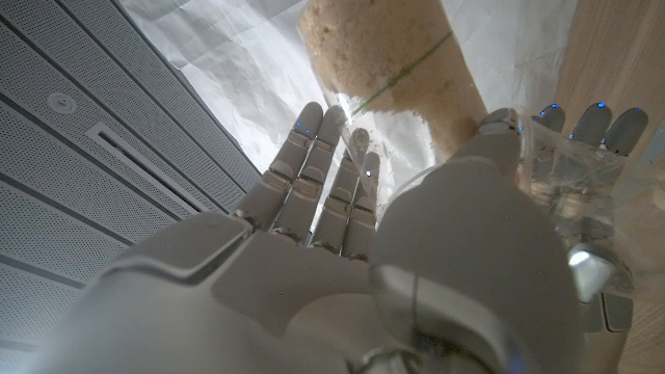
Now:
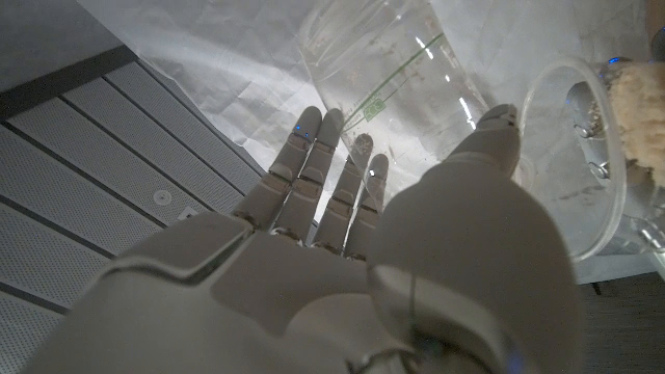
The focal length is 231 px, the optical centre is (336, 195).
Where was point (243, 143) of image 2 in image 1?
[182, 67]
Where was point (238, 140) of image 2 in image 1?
[175, 61]
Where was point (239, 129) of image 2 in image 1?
[178, 48]
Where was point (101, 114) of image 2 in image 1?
out of view
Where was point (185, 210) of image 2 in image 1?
[96, 126]
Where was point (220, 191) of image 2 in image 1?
[147, 113]
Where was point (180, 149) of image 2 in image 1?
[90, 44]
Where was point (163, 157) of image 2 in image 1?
[63, 49]
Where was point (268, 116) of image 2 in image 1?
[218, 44]
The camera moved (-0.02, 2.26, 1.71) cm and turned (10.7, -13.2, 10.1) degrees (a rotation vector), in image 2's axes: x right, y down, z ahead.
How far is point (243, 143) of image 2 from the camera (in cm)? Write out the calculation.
Match in image 1: (182, 67)
Lens distortion: small, but non-square pixels can throw off triangulation
Depth by eye: about 69.0 cm
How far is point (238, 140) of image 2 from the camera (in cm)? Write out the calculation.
Match in image 1: (175, 61)
Lens distortion: small, but non-square pixels can throw off triangulation
Depth by eye: about 68.8 cm
